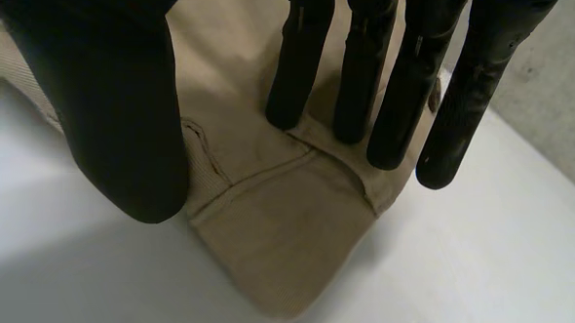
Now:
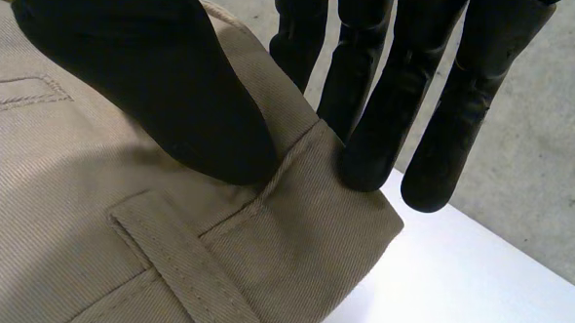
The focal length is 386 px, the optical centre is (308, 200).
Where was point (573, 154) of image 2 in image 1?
out of view
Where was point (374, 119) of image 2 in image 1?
moved
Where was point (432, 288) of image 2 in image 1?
[494, 176]
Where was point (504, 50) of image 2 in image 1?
on the gripper
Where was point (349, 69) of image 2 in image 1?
moved
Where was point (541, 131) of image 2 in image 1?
out of view
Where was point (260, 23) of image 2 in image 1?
out of view
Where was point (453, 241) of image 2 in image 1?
[519, 159]
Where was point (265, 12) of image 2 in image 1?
out of view
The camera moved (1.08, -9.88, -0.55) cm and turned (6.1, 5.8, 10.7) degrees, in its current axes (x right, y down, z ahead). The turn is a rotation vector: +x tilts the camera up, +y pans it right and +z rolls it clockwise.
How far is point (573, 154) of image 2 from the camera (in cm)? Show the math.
Match in image 1: out of view, so can't triangulate
Depth: about 55.8 cm
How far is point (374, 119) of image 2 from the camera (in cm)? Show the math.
Match in image 1: it moved, so can't triangulate
Depth: about 11.9 cm
